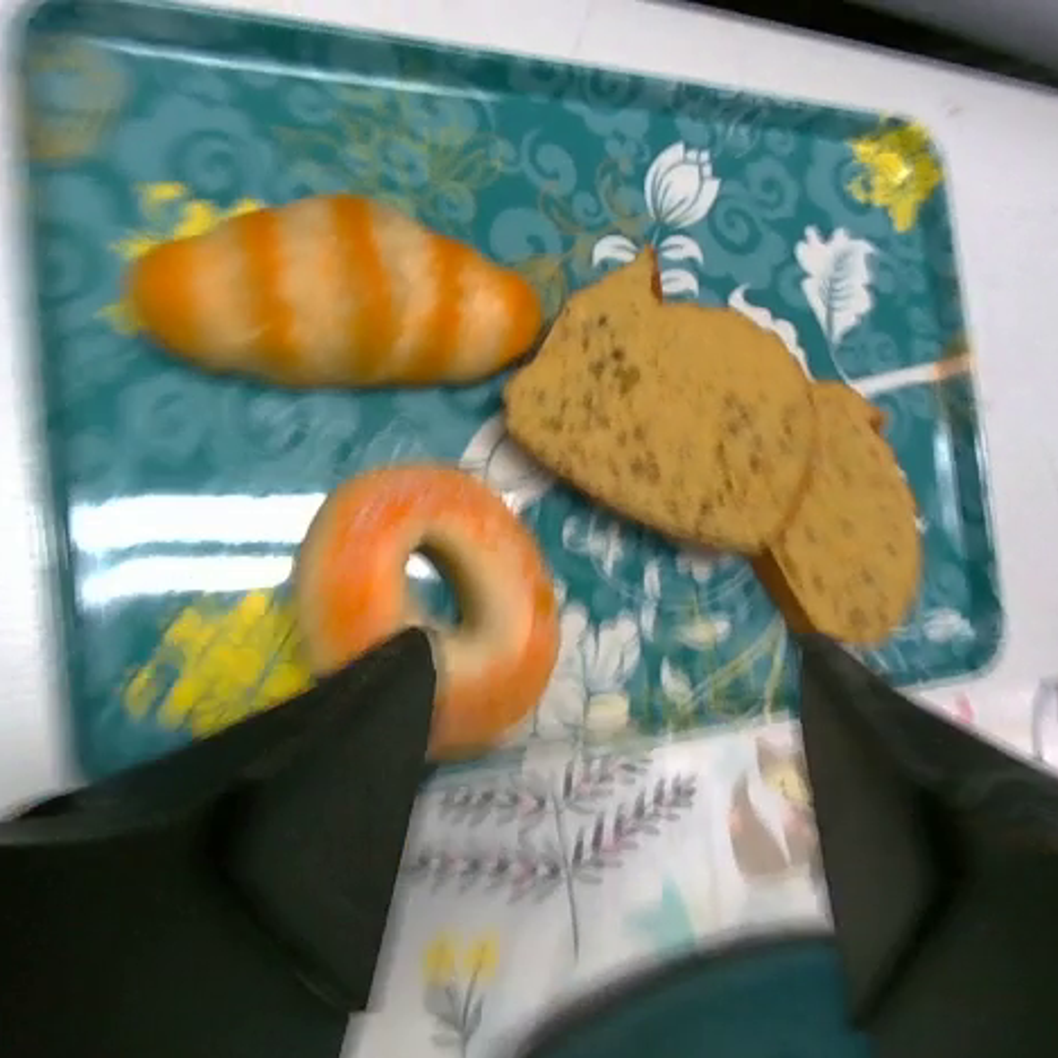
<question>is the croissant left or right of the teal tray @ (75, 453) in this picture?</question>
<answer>Right.</answer>
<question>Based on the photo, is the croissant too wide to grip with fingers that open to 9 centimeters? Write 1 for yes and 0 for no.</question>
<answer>0</answer>
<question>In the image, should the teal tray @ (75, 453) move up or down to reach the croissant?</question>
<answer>Up.</answer>
